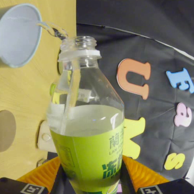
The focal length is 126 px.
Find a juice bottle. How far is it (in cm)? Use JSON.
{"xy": [87, 127], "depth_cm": 8.2}
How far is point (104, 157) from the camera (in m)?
0.089
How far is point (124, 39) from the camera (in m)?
0.867
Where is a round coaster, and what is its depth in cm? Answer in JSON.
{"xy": [2, 131], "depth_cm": 20.4}
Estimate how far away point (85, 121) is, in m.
0.083
